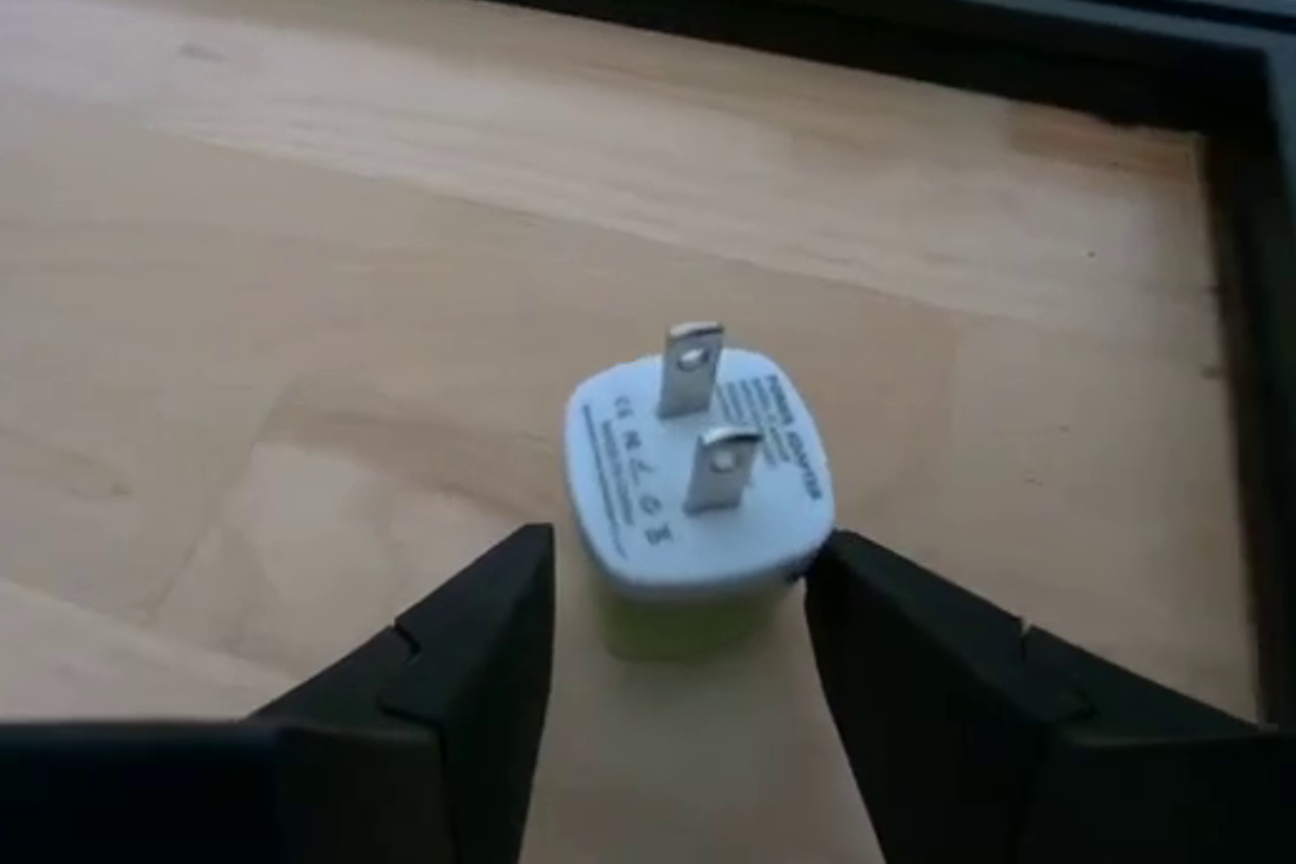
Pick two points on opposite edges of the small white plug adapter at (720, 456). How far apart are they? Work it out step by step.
Real span ≈ 2.9 cm
Opposite edges: (570, 494), (818, 432)
Apparent span = √((818 − 570)² + (494 − 432)²) = 256 px
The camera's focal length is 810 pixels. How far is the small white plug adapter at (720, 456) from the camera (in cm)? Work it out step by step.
Distance from the camera = focal length × real span ÷ apparent span = 810 × 2.9 ÷ 256 = 9.2 cm
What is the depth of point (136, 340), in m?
0.145
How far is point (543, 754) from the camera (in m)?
0.107
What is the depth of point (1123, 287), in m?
0.148
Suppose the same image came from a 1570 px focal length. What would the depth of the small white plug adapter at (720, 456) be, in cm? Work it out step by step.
Distance from the camera = focal length × real span ÷ apparent span = 1570 × 2.9 ÷ 256 = 17.8 cm
